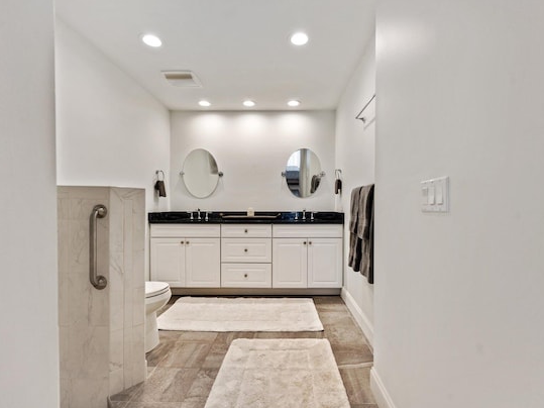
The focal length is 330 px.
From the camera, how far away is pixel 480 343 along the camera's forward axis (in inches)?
31.3

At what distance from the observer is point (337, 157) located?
13.3ft

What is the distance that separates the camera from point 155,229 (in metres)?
3.74

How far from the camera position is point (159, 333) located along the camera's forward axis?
8.68ft

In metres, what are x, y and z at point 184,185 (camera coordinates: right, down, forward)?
(-1.15, -0.24, 4.38)

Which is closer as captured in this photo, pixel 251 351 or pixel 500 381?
pixel 500 381

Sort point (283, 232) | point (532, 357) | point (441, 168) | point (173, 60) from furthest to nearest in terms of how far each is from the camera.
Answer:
point (283, 232), point (173, 60), point (441, 168), point (532, 357)

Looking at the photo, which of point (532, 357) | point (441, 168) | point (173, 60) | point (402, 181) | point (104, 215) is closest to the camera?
point (532, 357)

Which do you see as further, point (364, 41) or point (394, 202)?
point (364, 41)

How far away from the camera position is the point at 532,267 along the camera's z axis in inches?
24.5

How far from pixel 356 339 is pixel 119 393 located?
1600 mm

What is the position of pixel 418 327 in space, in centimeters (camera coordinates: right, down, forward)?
(53, 45, 118)

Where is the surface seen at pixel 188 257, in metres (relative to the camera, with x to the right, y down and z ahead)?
(-0.94, 0.60, 3.73)

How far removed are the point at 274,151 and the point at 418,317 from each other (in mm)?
3346

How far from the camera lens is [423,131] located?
1158 millimetres

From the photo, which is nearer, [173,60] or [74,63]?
[74,63]

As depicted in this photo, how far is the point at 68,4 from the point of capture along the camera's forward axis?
6.88ft

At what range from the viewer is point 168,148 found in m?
4.31

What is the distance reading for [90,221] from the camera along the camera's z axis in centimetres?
166

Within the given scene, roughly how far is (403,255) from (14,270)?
49.9 inches

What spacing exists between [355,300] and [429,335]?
193cm

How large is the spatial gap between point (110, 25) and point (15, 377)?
2.34 metres

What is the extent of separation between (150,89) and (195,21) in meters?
1.50
